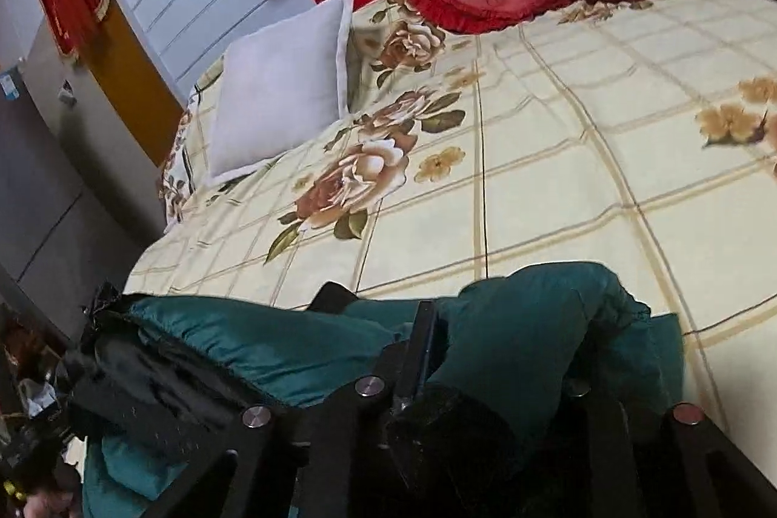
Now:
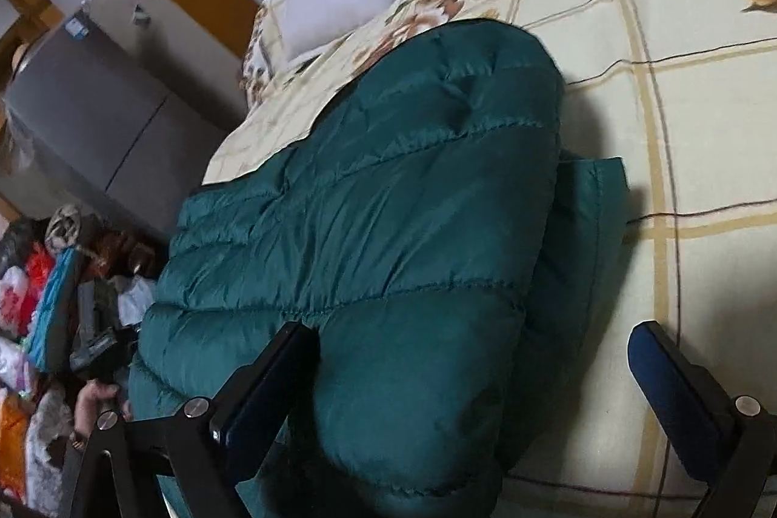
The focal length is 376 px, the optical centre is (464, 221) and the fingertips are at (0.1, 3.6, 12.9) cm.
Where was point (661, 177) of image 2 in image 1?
[676, 303]
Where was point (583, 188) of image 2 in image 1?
[649, 347]
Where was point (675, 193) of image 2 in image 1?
[689, 314]
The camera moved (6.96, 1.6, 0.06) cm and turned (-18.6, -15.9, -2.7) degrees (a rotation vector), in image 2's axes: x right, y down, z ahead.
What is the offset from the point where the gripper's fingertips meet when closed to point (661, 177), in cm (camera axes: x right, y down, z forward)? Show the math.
Same point in image 1: (676, 303)
Lens distortion: too large to triangulate
Estimated depth ≈ 13.6 cm
Right of the camera ≈ 7.9 cm
Down from the camera ≈ -1.8 cm
Offset = (right, down, depth) − fingertips = (7.9, -1.8, 13.6) − (0.1, 3.6, 12.9) = (7.8, -5.4, 0.7) cm
If I closed now, would that point be between the fingertips? no
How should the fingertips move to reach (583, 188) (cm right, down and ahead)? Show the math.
Same point in image 1: (649, 347)
Lens distortion: too large to triangulate
Estimated depth ≈ 12.1 cm
Right of the camera ≈ 4.0 cm
Down from the camera ≈ -1.1 cm
Offset = (right, down, depth) − fingertips = (4.0, -1.1, 12.1) − (0.1, 3.6, 12.9) = (3.9, -4.7, -0.8) cm
If I closed now, would that point be between the fingertips? no
